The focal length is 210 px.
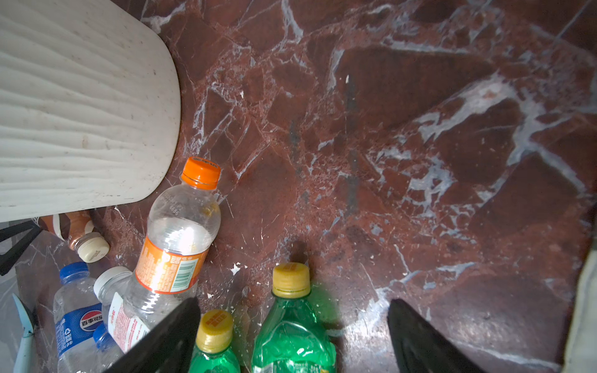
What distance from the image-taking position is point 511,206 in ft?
0.409

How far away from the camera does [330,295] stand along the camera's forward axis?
175 mm

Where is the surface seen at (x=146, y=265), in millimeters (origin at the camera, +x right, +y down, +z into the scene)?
(-126, 63, 184)

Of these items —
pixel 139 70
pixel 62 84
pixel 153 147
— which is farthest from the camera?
pixel 153 147

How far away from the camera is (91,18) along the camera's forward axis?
176 millimetres

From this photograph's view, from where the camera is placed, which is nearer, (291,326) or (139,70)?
(291,326)

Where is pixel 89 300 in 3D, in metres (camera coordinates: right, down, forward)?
(-0.292, 0.153, 0.305)

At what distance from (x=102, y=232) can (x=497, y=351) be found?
18.84 inches

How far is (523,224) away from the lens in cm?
12.3

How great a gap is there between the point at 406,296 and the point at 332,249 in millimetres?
59

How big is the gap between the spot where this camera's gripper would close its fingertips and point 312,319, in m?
0.085

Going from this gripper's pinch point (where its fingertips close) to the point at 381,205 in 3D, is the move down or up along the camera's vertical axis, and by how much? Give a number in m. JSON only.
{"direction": "up", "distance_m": 0.038}

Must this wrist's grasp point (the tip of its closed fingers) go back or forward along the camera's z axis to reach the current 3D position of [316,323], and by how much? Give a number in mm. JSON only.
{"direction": "forward", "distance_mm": 70}

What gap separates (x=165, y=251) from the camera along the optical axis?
0.583ft

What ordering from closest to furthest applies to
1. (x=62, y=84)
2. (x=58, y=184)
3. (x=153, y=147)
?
(x=62, y=84) → (x=58, y=184) → (x=153, y=147)

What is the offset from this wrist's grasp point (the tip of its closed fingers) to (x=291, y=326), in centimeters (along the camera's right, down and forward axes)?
(0.2, 4.7, 6.4)

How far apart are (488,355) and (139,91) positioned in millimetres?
335

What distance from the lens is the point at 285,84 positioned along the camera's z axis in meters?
0.187

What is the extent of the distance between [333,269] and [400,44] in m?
0.165

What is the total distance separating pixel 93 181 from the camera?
0.197 metres

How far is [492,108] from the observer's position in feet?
0.417

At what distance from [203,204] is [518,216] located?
0.729 feet

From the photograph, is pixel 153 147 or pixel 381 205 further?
pixel 153 147

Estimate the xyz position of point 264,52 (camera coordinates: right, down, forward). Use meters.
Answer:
(-0.024, -0.118, 0.195)

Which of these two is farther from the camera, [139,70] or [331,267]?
[139,70]

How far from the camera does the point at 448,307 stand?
0.139m

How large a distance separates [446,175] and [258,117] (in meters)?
0.157
